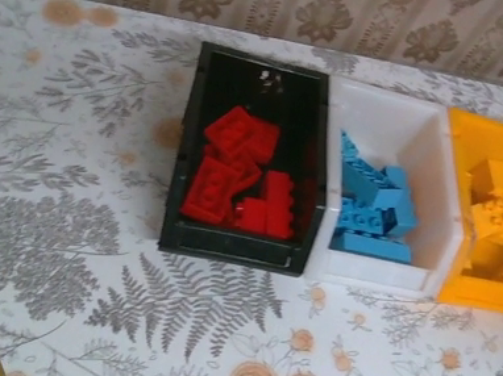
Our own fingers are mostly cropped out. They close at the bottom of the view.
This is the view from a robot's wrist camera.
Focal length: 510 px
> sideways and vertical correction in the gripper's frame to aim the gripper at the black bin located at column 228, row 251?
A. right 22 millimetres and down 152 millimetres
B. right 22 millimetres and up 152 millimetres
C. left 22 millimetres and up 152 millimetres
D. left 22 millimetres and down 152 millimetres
D. left 22 millimetres and down 152 millimetres
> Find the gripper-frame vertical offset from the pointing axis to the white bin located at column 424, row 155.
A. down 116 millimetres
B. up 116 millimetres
A. down 116 millimetres
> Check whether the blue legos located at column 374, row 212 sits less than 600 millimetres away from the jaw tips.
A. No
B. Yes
B. Yes
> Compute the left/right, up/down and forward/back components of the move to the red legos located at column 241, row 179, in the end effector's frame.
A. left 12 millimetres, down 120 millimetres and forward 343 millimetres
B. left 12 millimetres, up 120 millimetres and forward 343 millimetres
A. left 12 millimetres, down 120 millimetres and forward 343 millimetres
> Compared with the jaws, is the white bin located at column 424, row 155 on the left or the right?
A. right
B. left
A. right
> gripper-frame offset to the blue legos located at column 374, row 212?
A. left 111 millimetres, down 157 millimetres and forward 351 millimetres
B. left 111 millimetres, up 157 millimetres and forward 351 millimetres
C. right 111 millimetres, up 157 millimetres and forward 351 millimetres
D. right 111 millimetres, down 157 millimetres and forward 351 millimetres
D. right 111 millimetres, down 157 millimetres and forward 351 millimetres
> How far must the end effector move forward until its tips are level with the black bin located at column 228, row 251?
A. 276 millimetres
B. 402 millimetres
A. 276 millimetres
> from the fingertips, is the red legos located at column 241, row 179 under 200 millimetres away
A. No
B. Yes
A. No
